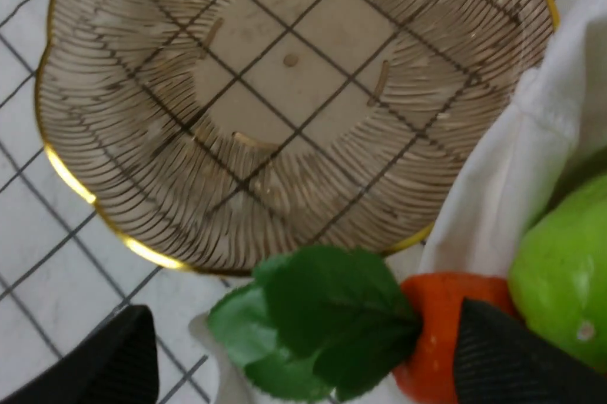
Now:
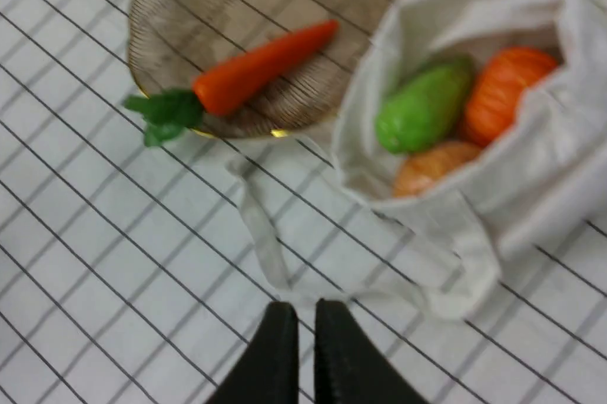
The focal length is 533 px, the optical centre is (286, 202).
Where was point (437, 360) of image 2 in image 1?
out of view
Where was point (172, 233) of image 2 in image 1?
out of view
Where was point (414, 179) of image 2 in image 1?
out of view
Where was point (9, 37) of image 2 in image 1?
out of view
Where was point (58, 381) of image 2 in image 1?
out of view
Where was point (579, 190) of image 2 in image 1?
out of view
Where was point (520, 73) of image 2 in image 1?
out of view
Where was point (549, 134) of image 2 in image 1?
out of view
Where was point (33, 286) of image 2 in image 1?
out of view
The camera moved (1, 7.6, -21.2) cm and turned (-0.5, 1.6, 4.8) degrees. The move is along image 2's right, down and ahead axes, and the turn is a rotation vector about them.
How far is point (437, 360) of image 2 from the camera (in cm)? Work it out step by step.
Same point in image 1: out of view, so can't triangulate
Depth by eye ≈ 40.4 cm
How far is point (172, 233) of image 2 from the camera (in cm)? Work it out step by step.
Same point in image 1: out of view, so can't triangulate
Depth by eye ≈ 46.0 cm
